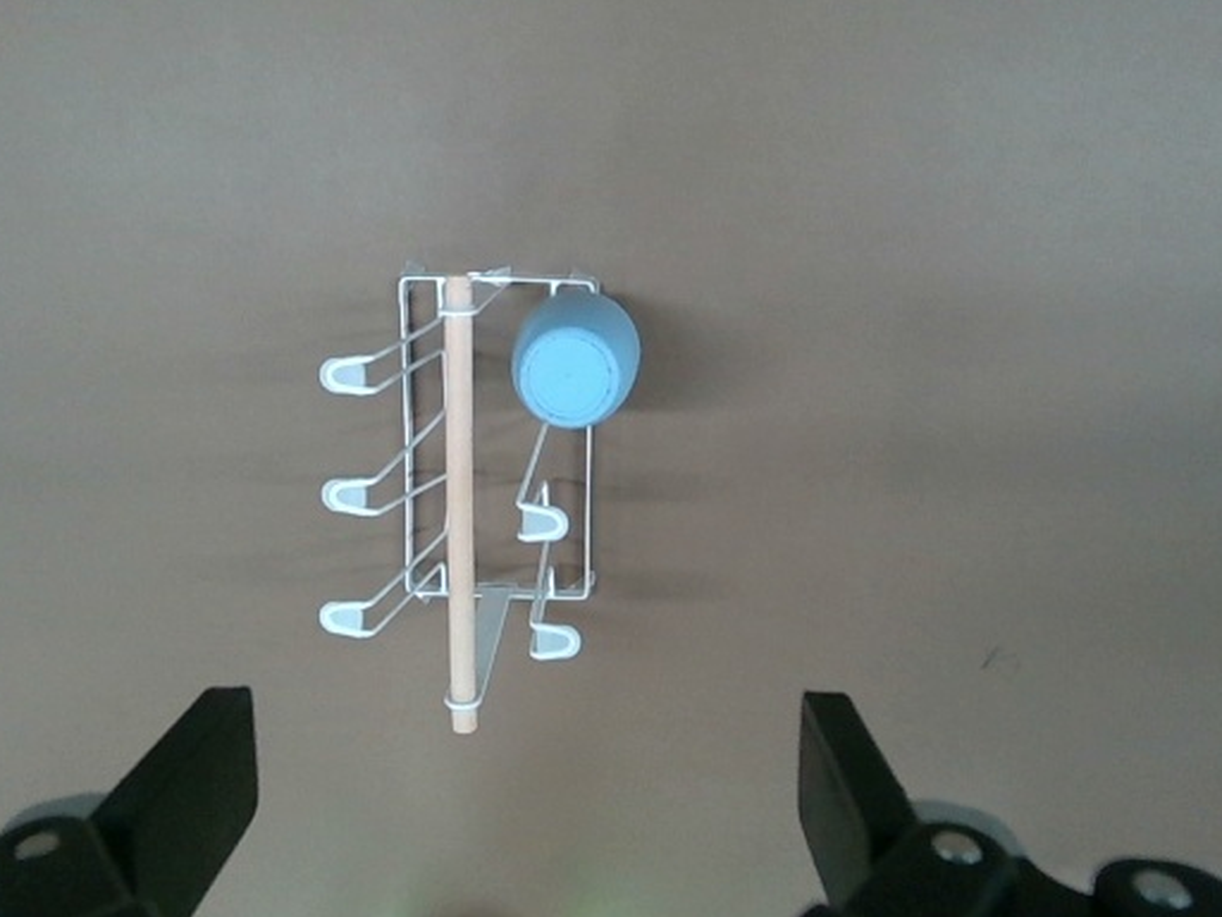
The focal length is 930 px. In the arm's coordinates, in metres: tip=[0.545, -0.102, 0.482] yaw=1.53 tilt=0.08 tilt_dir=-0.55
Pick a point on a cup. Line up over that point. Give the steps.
Cup: at (574, 361)
Going straight down, the gripper lands at: (590, 417)
Error right in the image: about -0.008 m
Error up in the image: about 0.030 m
Image right, in the arm's axes = (cos(yaw), sin(yaw)) = (cos(1.53), sin(1.53)) = (0.041, 0.999)
Image up, in the arm's axes = (-sin(yaw), cos(yaw)) = (-0.999, 0.041)
Move = error right * image right + error up * image up = -0.008 * (0.041, 0.999) + 0.030 * (-0.999, 0.041) = (-0.030, -0.007) m
New position = tip + move = (0.545, -0.102) + (-0.030, -0.007) = (0.515, -0.109) m
Distance to move = sqrt((-0.030)^2 + (-0.007)^2) = 0.031 m
Lined up before moving (within 0.02 m)? 0.031 >= 0.02, so no
